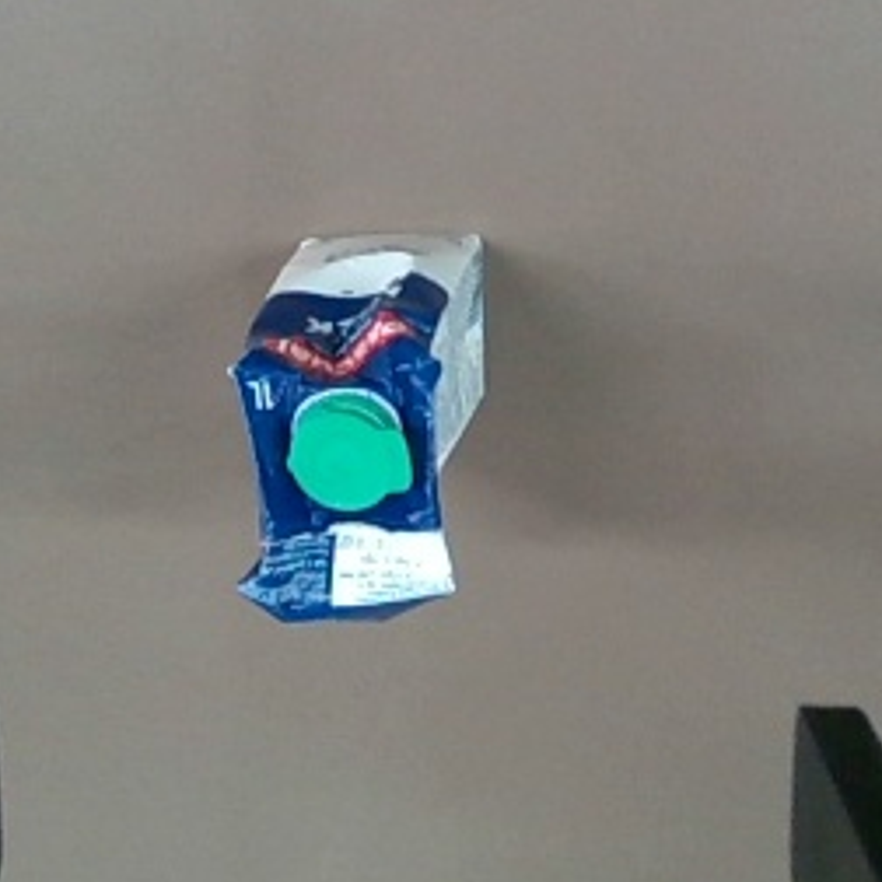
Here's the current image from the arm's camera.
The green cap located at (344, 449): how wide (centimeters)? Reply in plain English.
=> Side to side, the width of the green cap located at (344, 449) is about 3.4 centimetres.
